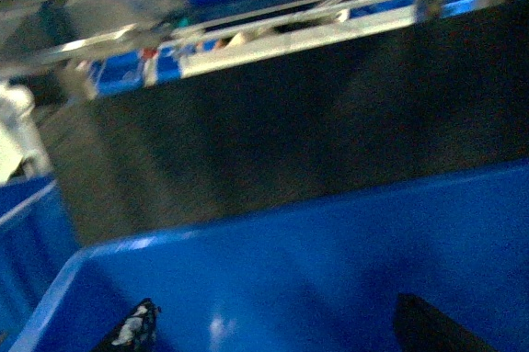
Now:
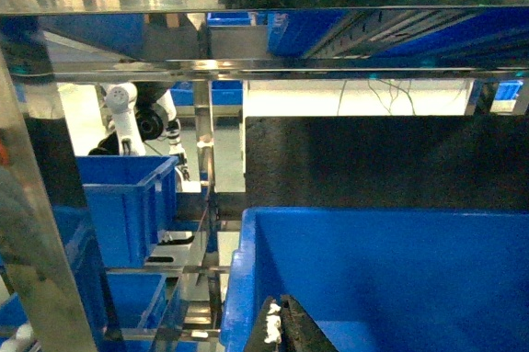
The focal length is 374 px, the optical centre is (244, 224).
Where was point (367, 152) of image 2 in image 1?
[235, 125]
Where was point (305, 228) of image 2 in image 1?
[172, 261]
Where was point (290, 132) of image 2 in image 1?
[104, 121]
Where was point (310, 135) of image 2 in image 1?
[137, 118]
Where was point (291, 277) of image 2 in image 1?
[177, 330]
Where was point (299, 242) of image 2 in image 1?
[170, 282]
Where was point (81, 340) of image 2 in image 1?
out of view
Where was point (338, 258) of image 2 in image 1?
[236, 292]
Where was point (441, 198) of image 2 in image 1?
[369, 172]
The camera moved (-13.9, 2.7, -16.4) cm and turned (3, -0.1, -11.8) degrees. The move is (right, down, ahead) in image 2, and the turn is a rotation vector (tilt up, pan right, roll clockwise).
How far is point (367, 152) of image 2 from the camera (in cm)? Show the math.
Match in image 1: (235, 125)
Lens distortion: small
With the camera's turn undone = (235, 125) rotated by (-3, 0.1, 11.8) degrees = (254, 146)
Disparity in x = 254 - 367 = -113 px
Pixels from centre = 254 - 244 = 10 px
Depth = (focal length * move right - pixels from centre * move ahead) / disparity = (374 * (-13.9) - 10 * (-16.4)) / (-113) = (-5198.6 - (-164)) / (-113) = -5034.6 / (-113) = 44.6 cm
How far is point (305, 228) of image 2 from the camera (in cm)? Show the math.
Match in image 1: (172, 261)
Lens distortion: small
With the camera's turn undone = (172, 261) rotated by (-3, 0.1, 11.8) degrees = (164, 265)
Disparity in x = 164 - 305 = -141 px
Pixels from centre = 164 - 244 = -80 px
Depth = (focal length * move right - pixels from centre * move ahead) / disparity = (374 * (-13.9) - (-80) * (-16.4)) / (-141) = (-5198.6 - 1312) / (-141) = -6510.6 / (-141) = 46.2 cm
